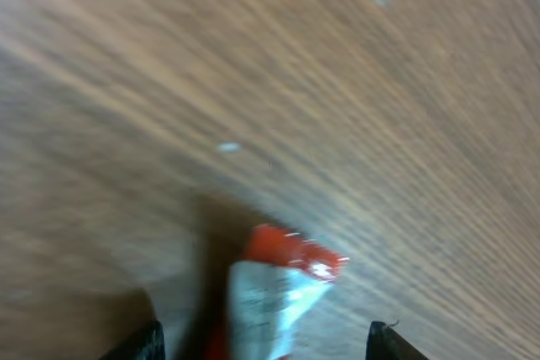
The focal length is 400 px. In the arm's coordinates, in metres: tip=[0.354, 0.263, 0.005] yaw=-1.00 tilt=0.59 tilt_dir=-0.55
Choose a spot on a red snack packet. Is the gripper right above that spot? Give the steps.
Red snack packet: at (266, 311)
Where the gripper would land: (264, 339)
Error right in the picture ≈ 0.000 m
Error up in the picture ≈ 0.007 m
Picture right, in the arm's axes = (cos(yaw), sin(yaw)) = (cos(-1.00), sin(-1.00)) = (0.540, -0.841)
Picture up, in the arm's axes = (-sin(yaw), cos(yaw)) = (0.841, 0.540)
Move = error right * picture right + error up * picture up = 0.000 * (0.540, -0.841) + 0.007 * (0.841, 0.540) = (0.006, 0.004) m
Target = tip + move = (0.354, 0.263) + (0.006, 0.004) = (0.360, 0.267) m
Distance to move = sqrt(0.006^2 + 0.004^2) = 0.007 m
Lined up (within 0.02 m)? 0.007 < 0.02, so yes
